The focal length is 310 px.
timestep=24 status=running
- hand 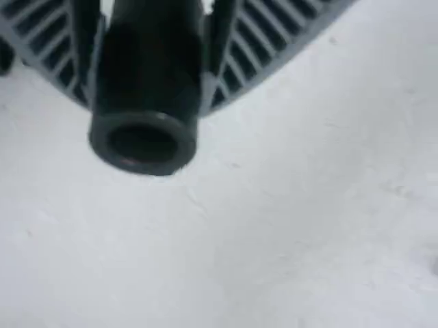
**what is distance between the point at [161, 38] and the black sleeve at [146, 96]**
2.3 cm

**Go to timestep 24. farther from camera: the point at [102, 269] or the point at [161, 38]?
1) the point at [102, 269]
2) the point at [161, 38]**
1)

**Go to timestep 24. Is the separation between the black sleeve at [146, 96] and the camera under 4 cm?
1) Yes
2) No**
2)

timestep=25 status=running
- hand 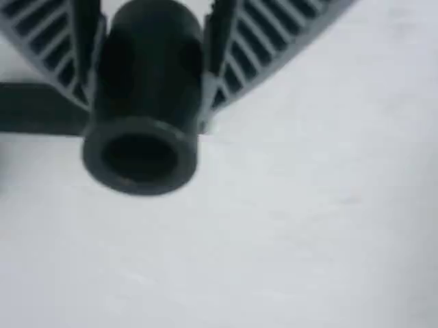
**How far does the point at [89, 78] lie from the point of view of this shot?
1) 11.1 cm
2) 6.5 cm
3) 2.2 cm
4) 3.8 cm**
1)

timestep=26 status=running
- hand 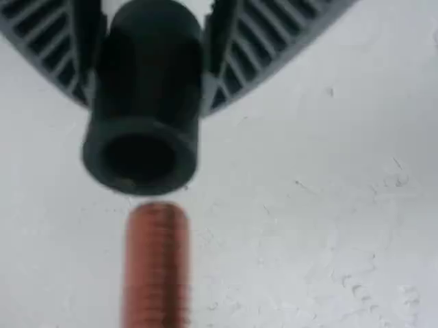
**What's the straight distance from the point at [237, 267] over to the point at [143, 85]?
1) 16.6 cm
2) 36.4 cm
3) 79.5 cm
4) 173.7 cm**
1)

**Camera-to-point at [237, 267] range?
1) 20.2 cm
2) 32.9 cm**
1)

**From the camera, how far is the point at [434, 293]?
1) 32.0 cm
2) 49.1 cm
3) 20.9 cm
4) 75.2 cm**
3)

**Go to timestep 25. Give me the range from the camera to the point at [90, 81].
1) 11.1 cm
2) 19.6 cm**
1)

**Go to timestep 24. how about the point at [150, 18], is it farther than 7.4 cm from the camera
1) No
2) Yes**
2)

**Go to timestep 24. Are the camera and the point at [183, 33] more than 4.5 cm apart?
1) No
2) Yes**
2)

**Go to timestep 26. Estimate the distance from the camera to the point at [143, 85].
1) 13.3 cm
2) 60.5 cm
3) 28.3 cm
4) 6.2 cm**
4)

